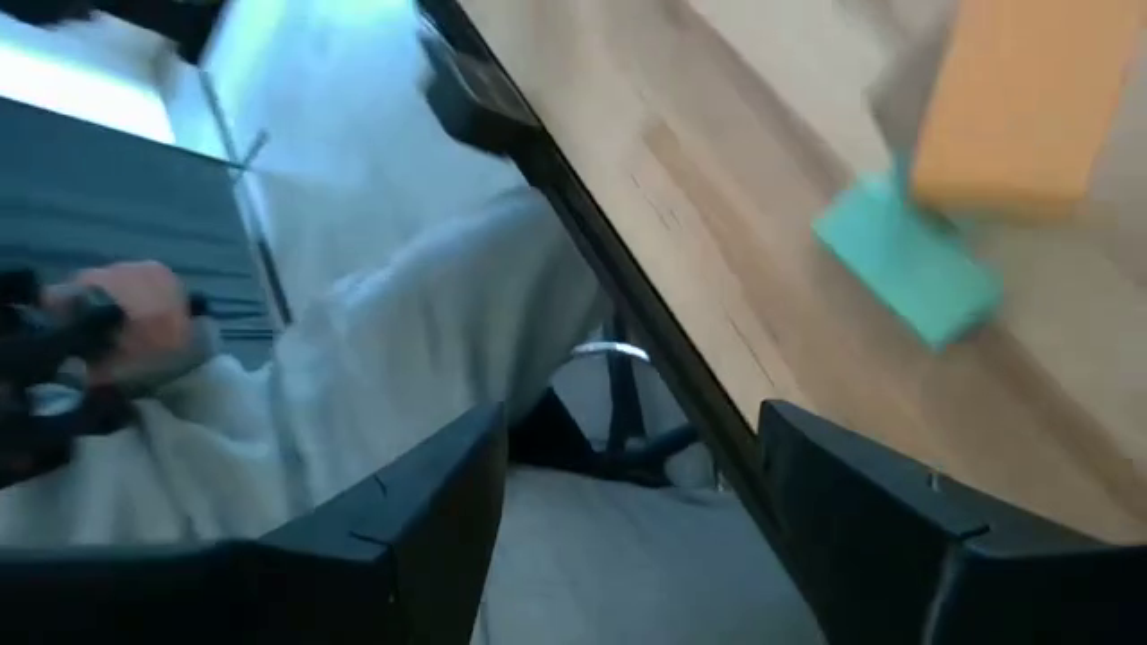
What length does the teal block have?
[A] 0.063 metres [B] 0.037 metres [C] 0.107 metres

A

